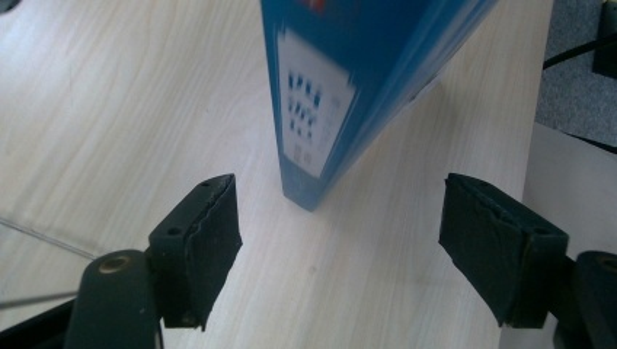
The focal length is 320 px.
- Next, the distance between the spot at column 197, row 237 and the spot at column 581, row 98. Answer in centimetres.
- ~141.2cm
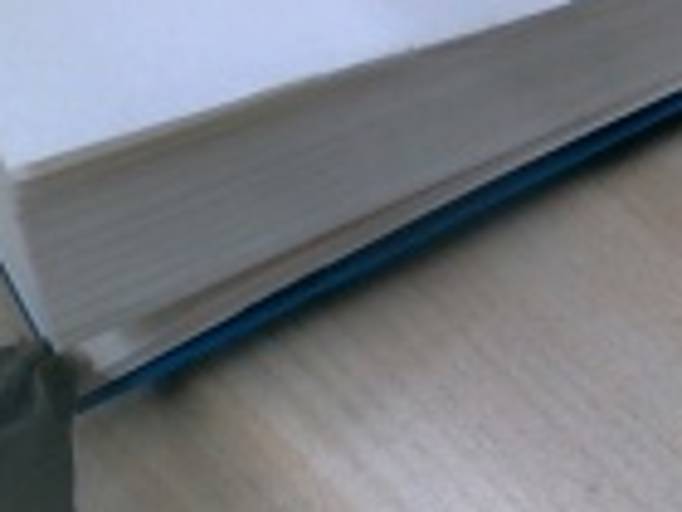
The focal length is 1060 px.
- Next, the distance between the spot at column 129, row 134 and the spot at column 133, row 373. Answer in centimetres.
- ~2.7cm
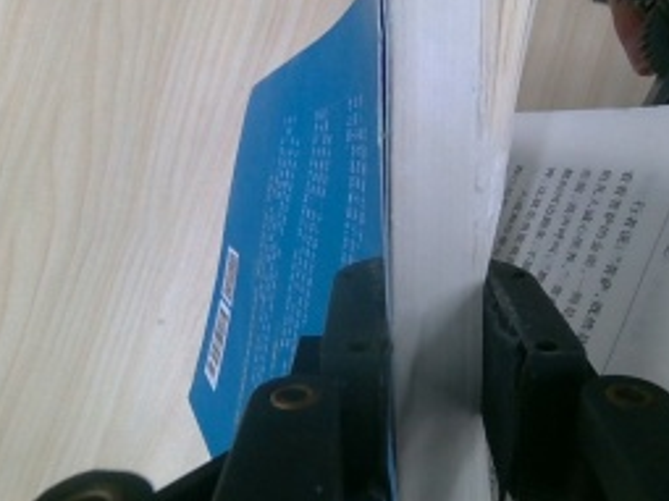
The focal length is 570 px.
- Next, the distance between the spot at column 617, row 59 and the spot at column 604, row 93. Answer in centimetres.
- ~2.3cm
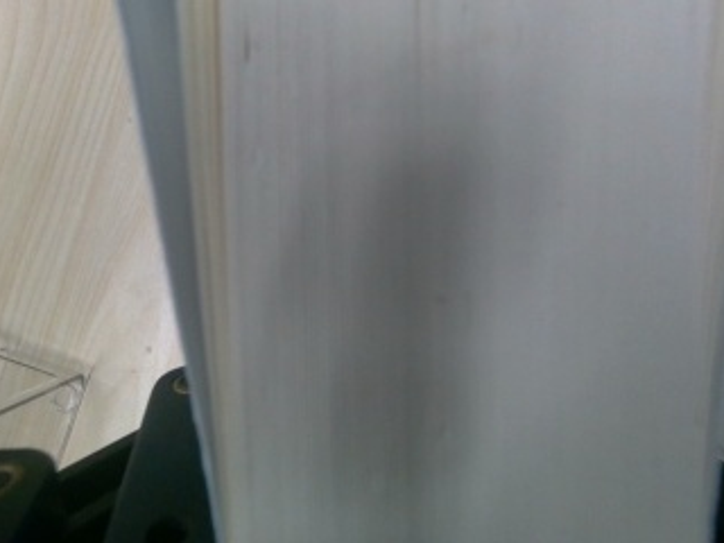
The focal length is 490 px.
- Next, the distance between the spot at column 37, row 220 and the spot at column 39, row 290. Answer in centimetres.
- ~3.9cm
